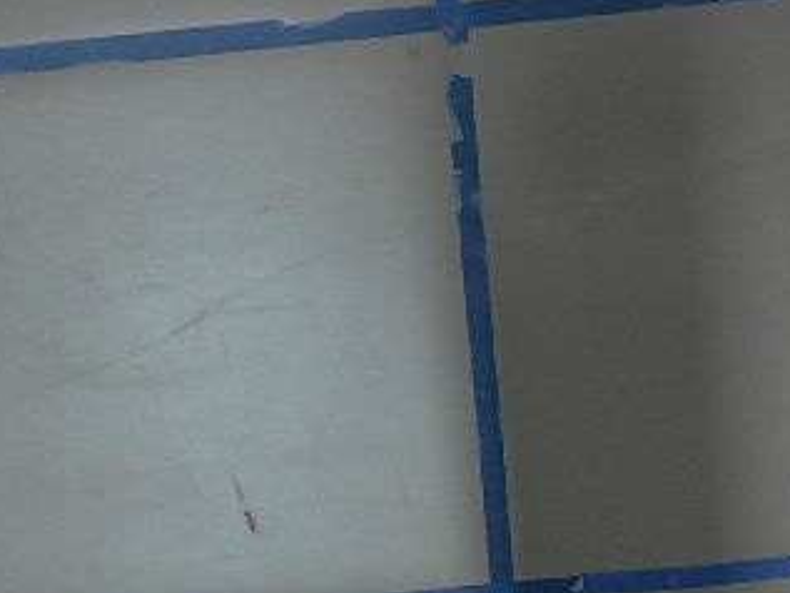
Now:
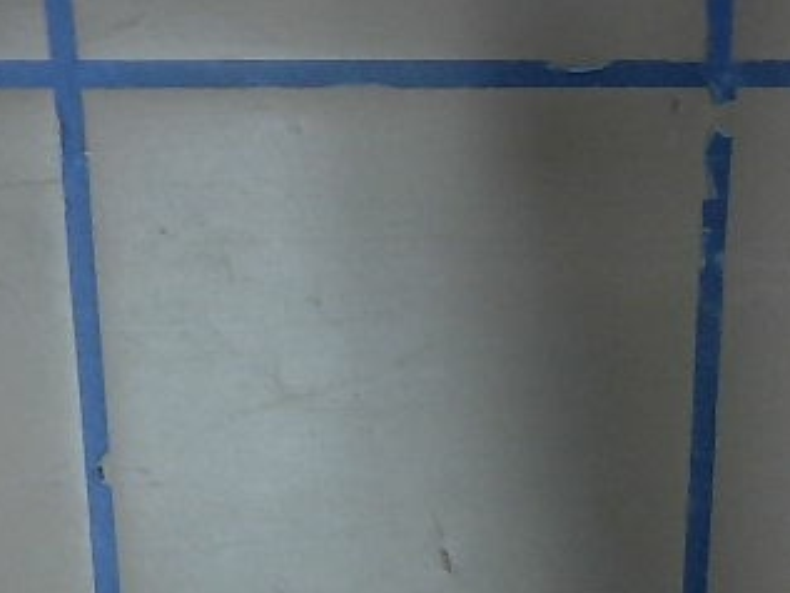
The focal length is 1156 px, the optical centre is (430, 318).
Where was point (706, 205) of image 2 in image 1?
[454, 147]
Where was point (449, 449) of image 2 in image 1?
[239, 411]
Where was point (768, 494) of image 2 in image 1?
[558, 427]
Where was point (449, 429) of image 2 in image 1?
[236, 392]
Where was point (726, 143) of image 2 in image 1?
[466, 84]
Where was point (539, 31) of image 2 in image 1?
out of view
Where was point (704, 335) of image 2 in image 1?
[471, 276]
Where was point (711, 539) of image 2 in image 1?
[508, 477]
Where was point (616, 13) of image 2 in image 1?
out of view
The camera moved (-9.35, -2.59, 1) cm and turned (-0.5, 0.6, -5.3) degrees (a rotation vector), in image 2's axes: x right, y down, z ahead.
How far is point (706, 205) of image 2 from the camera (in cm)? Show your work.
In image 1: (454, 147)
Lens distortion: small
Without the rotation = (454, 147) rotated by (0.5, -0.6, 5.3) degrees = (458, 139)
Disparity in x = 458 − 706 = -248 px
Pixels from centre = 458 − 430 = 28 px
Depth = (focal length × move right − pixels from centre × move ahead) / disparity = (1156 × (-9.35) − 28 × 1) / (-248) = (-10808.6 − 28) / (-248) = -10836.6 / (-248) = 43.7 cm
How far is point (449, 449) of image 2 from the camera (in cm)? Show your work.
In image 1: (239, 411)
Lens distortion: small
Without the rotation = (239, 411) rotated by (0.5, -0.6, 5.3) degrees = (219, 382)
Disparity in x = 219 − 449 = -230 px
Pixels from centre = 219 − 430 = -211 px
Depth = (focal length × move right − pixels from centre × move ahead) / disparity = (1156 × (-9.35) − (-211) × 1) / (-230) = (-10808.6 − (-211)) / (-230) = -10597.6 / (-230) = 46.1 cm
